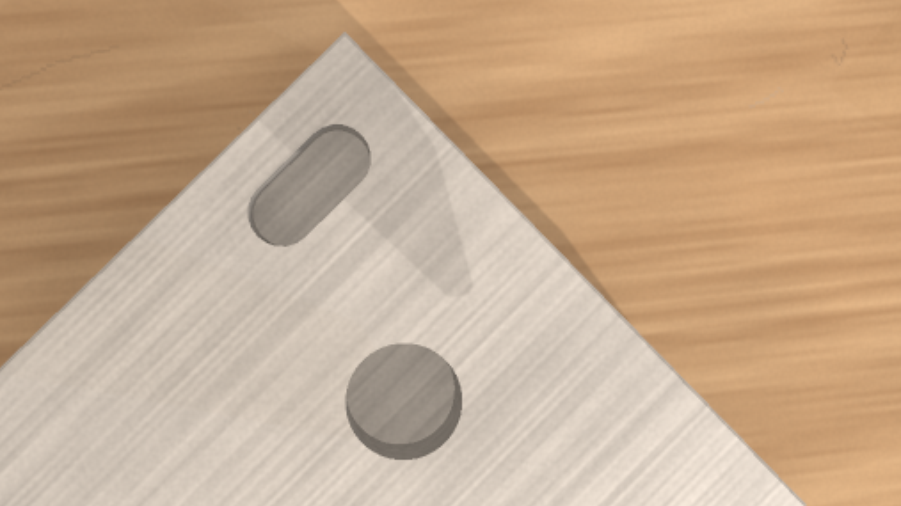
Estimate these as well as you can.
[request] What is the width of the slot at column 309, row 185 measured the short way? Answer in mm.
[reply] 9
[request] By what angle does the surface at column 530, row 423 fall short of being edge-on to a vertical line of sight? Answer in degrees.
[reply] 90
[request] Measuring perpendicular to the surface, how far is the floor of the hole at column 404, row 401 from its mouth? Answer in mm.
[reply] 10
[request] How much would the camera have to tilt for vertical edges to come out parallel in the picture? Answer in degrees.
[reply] 84
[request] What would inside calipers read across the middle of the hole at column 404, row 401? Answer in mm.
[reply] 17
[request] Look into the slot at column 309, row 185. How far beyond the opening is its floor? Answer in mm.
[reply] 8
